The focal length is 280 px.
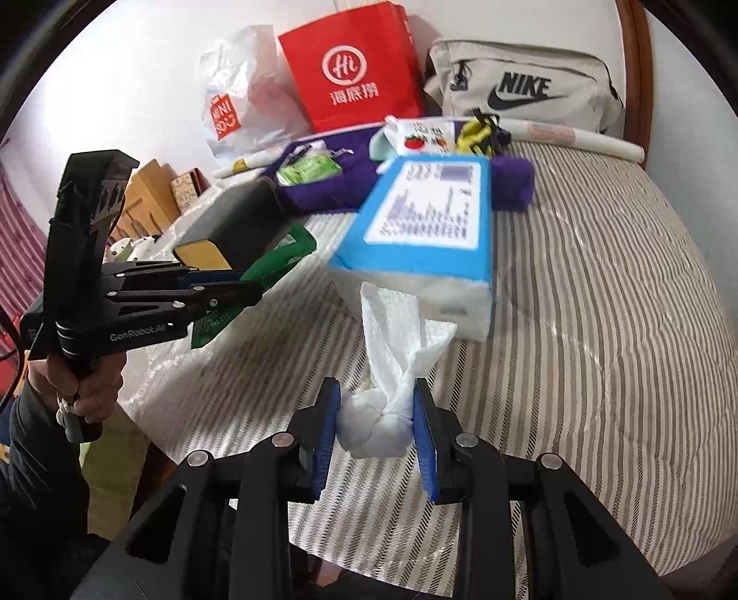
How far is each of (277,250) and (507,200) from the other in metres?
0.213

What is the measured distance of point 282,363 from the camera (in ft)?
0.647

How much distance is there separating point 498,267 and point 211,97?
661 millimetres

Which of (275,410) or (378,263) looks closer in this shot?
(378,263)

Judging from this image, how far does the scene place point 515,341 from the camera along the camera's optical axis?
0.165m

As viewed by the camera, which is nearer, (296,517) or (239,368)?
(296,517)

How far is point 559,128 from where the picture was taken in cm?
30.4

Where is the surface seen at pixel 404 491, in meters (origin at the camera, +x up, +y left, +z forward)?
(-0.095, -0.016, 0.130)

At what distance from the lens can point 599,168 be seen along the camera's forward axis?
276 millimetres

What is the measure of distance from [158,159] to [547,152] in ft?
4.036

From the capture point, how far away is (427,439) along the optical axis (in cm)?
8.2

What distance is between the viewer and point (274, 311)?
23.2cm

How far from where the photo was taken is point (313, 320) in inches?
8.49

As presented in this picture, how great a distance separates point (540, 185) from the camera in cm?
26.7

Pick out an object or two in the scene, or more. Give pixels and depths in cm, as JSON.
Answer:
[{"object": "knotted tissue", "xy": [385, 406], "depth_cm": 11.4}]

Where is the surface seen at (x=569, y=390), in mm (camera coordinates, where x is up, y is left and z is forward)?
(-45, -116, 136)

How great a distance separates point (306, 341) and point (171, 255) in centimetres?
36.4

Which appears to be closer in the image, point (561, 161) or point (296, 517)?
point (296, 517)
